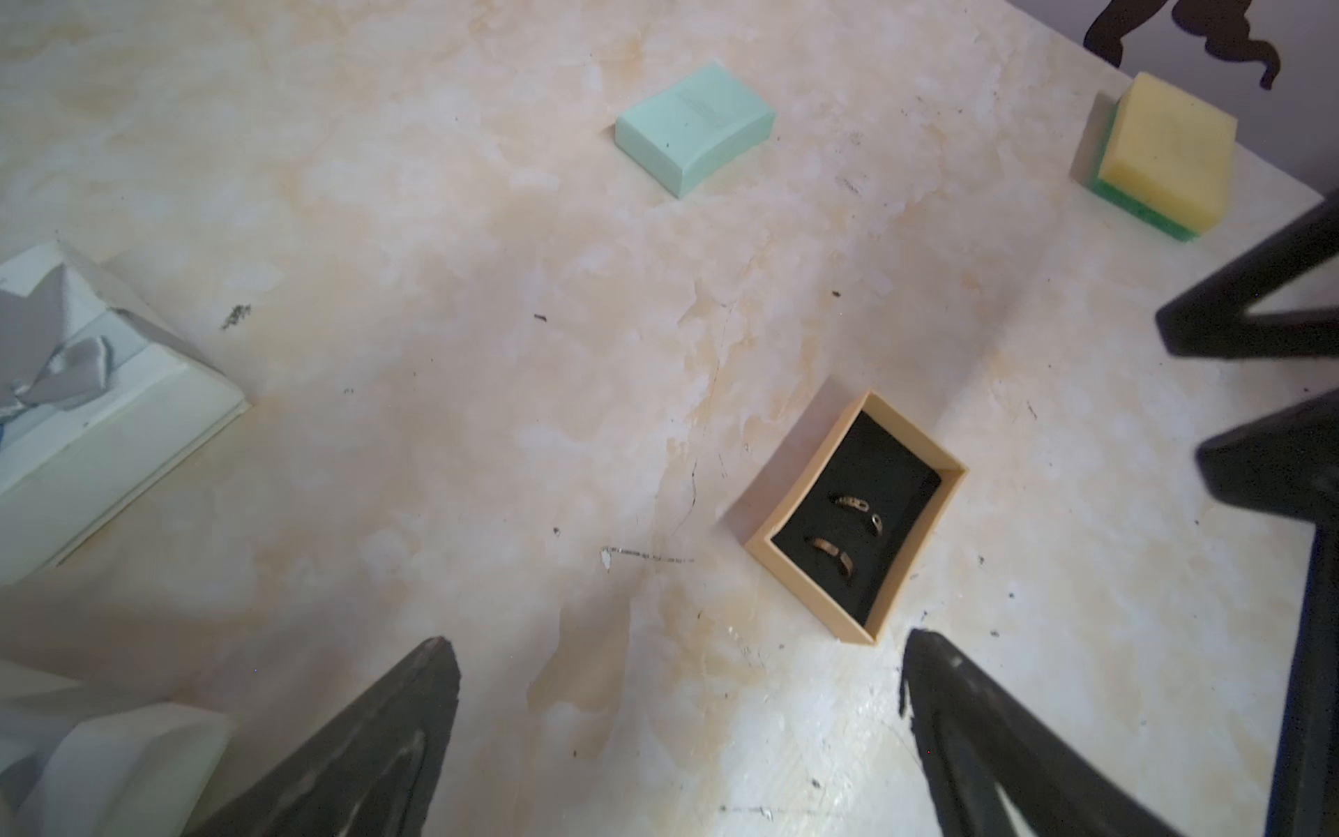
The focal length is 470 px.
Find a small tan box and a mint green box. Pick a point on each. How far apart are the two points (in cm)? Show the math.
Small tan box: pixel (872, 405), depth ≈ 19.8 cm
Mint green box: pixel (694, 126), depth ≈ 25.4 cm
Difference in the image plane ≈ 15.8 cm
Depth difference = 25.4 - 19.8 = 5.6 cm
Distance = √(difference in the image plane² + depth difference²) = √(15.8² + 5.6²) = 16.8 cm
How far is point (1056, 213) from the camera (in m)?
0.297
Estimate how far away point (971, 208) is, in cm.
28.6
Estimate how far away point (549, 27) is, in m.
0.298
